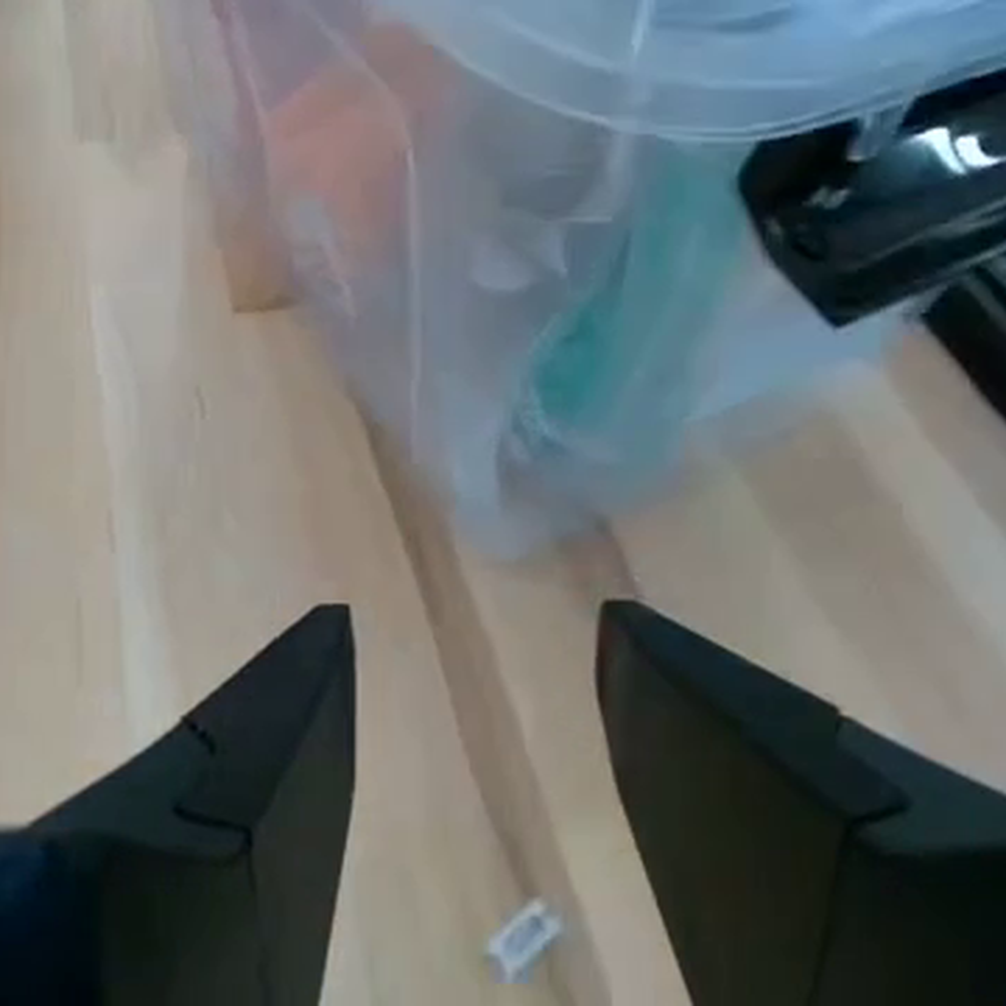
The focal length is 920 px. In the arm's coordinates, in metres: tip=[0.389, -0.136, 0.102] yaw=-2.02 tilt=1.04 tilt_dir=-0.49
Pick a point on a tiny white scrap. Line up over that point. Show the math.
Tiny white scrap: pixel (529, 934)
Spot straight below the gripper: (404, 910)
Offset right in the picture ≈ 0.026 m
Offset up in the picture ≈ -0.004 m
Picture right, in the arm's axes = (cos(yaw), sin(yaw)) = (cos(-2.02), sin(-2.02)) = (-0.434, -0.901)
Picture up, in the arm's axes = (-sin(yaw), cos(yaw)) = (0.901, -0.434)
Move = offset right × picture right + offset up × picture up = 0.026 × (-0.434, -0.901) + (-0.004) × (0.901, -0.434) = (-0.015, -0.022) m
Goal = tip + move = (0.389, -0.136) + (-0.015, -0.022) = (0.374, -0.158) m
Distance to move = √((-0.015)² + (-0.022)²) = 0.027 m
Already lined up (within 0.02 m)? 0.027 ≥ 0.02, so no
